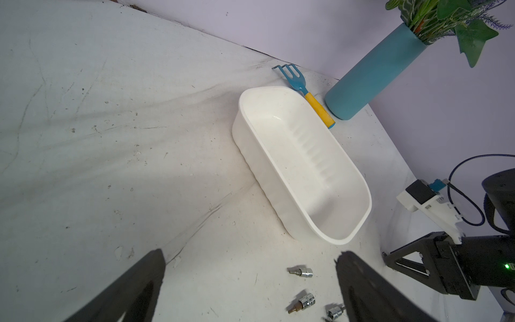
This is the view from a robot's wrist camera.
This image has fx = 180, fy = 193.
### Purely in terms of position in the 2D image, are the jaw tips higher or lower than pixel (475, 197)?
lower

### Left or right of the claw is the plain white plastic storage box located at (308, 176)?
right

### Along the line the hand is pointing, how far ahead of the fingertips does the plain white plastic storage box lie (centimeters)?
23.2 centimetres

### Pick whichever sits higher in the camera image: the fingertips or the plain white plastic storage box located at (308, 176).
the plain white plastic storage box located at (308, 176)

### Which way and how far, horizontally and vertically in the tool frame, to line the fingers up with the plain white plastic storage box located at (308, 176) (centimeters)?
10.6 centimetres right; 9.6 centimetres down

